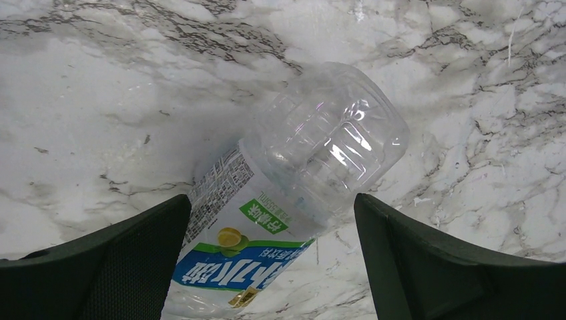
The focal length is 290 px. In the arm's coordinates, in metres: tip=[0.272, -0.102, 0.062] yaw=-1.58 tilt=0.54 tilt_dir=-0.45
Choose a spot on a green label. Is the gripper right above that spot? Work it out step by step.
Green label: at (252, 209)
Going straight down, the gripper lands at: (271, 199)
Error right in the picture ≈ -0.010 m
Error up in the picture ≈ -0.003 m
Picture right, in the arm's axes = (cos(yaw), sin(yaw)) = (cos(-1.58), sin(-1.58)) = (-0.009, -1.000)
Picture up, in the arm's axes = (-sin(yaw), cos(yaw)) = (1.000, -0.009)
Move = error right × picture right + error up × picture up = -0.010 × (-0.009, -1.000) + (-0.003) × (1.000, -0.009) = (-0.003, 0.010) m
Target = tip + move = (0.272, -0.102) + (-0.003, 0.010) = (0.269, -0.092) m
Length of the move = √((-0.003)² + 0.010²) = 0.010 m
Lined up (within 0.02 m)? 0.010 < 0.02, so yes
